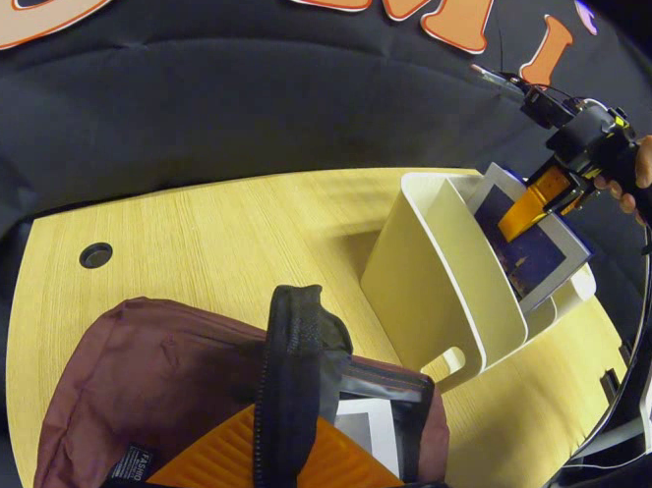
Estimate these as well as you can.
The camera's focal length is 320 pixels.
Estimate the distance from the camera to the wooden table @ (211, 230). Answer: Estimated at 471 millimetres.
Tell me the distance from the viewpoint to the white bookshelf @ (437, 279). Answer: 307 millimetres.
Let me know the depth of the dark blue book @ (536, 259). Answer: The depth is 302 millimetres.
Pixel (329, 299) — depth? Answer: The camera is 425 millimetres from pixel (329, 299).
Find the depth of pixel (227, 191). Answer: Looks like 545 millimetres.
